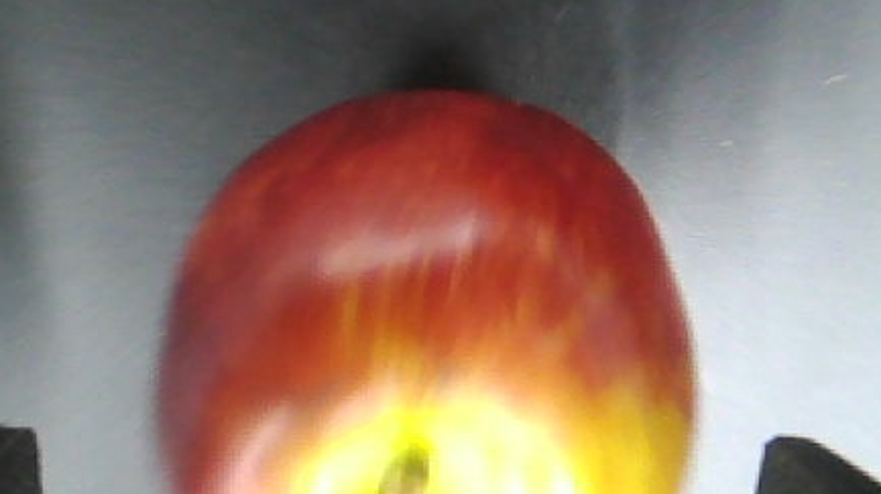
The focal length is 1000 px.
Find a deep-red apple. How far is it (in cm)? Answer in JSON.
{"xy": [428, 373], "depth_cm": 11.0}
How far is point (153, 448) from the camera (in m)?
0.203
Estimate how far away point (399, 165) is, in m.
0.120
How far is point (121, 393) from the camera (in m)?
0.200
